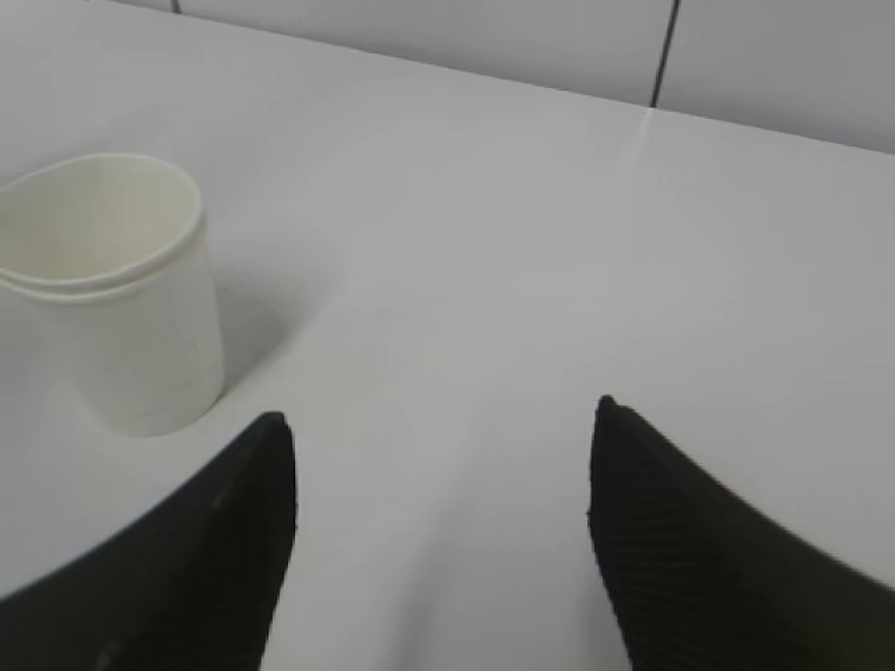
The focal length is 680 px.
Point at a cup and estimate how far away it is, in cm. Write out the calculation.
Pixel: (104, 257)
Opposite edges: (89, 155), (128, 434)
Span in the image = √((128 − 89)² + (434 − 155)²) = 282 px
Real span ≈ 10.3 cm
Depth = focal length × real span ÷ span in the image = 680 × 10.3 ÷ 282 = 24.8 cm
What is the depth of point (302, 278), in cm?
33.7
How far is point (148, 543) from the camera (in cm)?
7.8
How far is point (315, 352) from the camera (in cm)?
30.0
